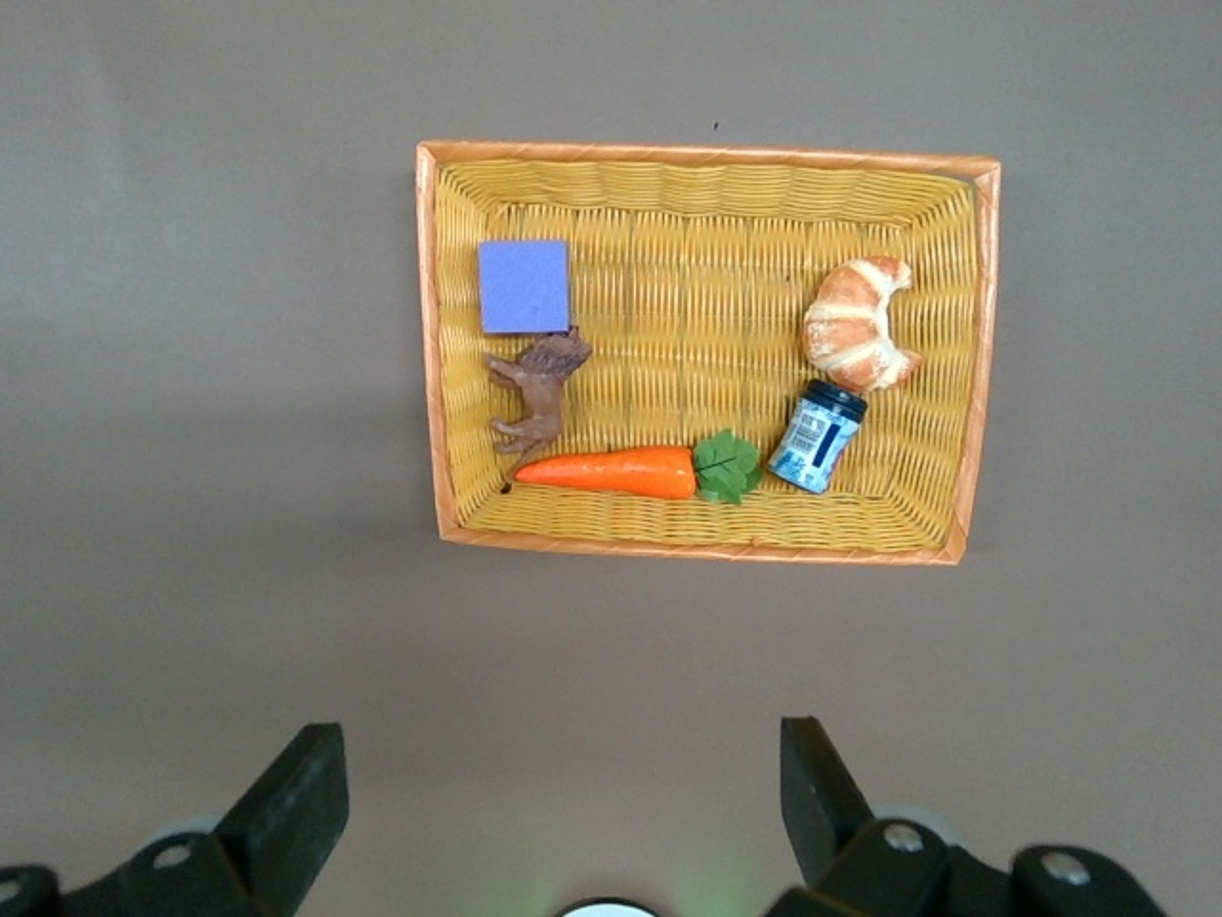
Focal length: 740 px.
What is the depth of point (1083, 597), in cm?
61.0
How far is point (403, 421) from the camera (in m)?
0.599
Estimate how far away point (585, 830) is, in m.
0.666
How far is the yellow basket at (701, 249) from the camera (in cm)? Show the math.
Actual span ~ 39.7 cm
Edges: (424, 346), (989, 360)
Span in pixels = sqrt((989 - 424)**2 + (360 - 346)**2) = 565 px
Depth = focal length * actual span / span in pixels = 740 * 39.7 / 565 = 52.0 cm
